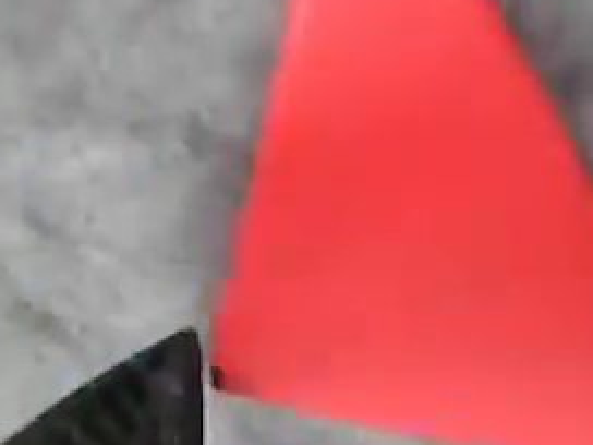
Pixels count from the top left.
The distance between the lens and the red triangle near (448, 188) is 10.2 cm.
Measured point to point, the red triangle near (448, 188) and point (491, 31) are 1.6 cm apart.
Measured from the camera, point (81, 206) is 11.0 cm away.
